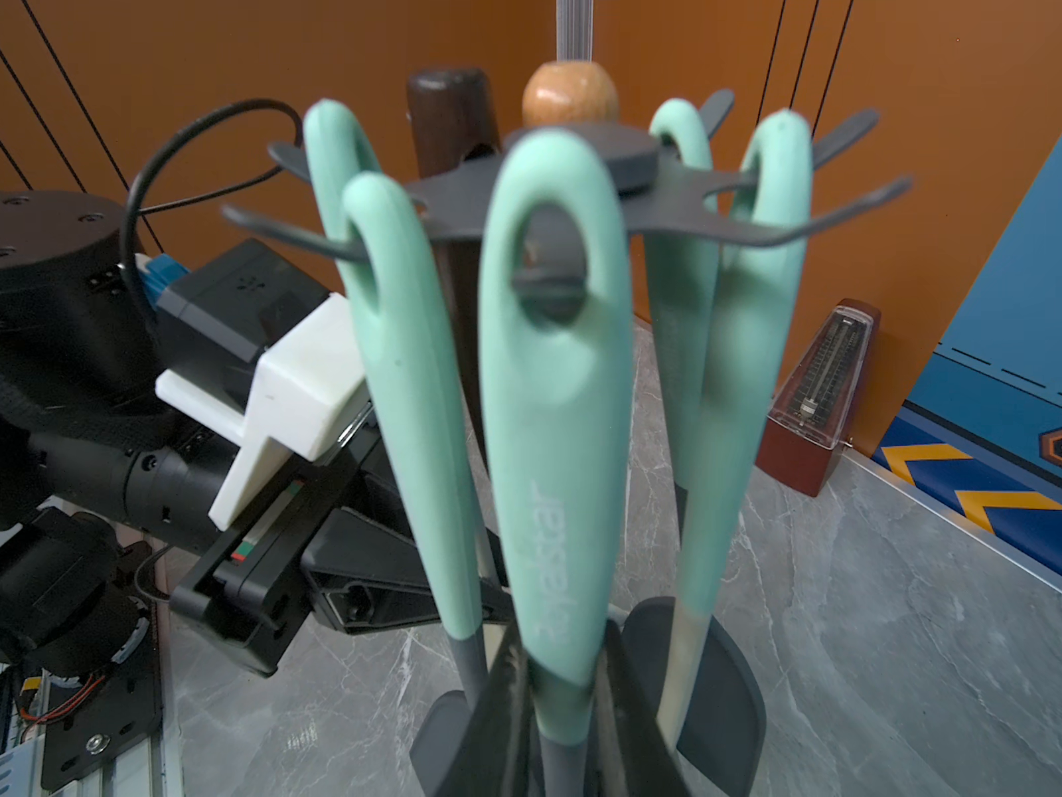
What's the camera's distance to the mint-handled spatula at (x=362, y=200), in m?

0.058 m

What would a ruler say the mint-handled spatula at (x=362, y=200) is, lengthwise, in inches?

4.2 in

